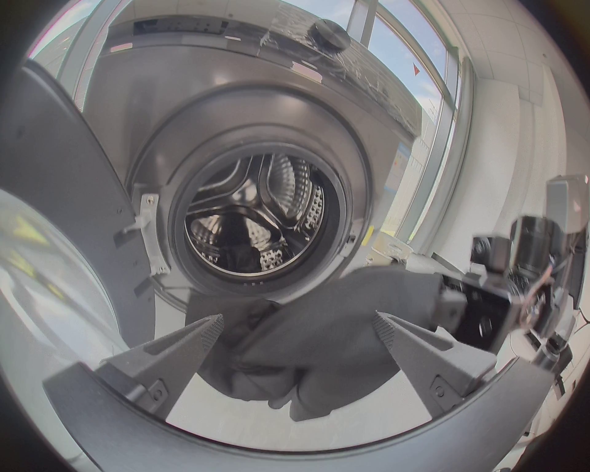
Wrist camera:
Query: How far is pixel (273, 277) located from pixel (225, 179)? Measure in millimeters.
Result: 319 millimeters
Query: Give me the range from the camera to pixel (301, 120). Measure in millimeters.
Result: 192 millimeters
Query: Tell me how far into the scene pixel (230, 187) sits, measured from the camera. Measure in millimeters.
Result: 456 millimeters
Query: how far away is pixel (210, 146) from the camera in this shot
Measure in millimeters.
Result: 165 millimeters
Query: Quick one: depth of pixel (273, 277)? Measure in millimeters.
Result: 397 millimeters
Query: how far past pixel (182, 192) is pixel (225, 179), depth-wise
Measure in millimeters.
Result: 267 millimeters
Query: Tell me the distance between pixel (182, 192) and pixel (201, 224). Measure in millimeters.
Result: 357 millimeters
Query: In this picture, how far from the camera is pixel (201, 224)? Measure in millimeters.
Result: 488 millimeters
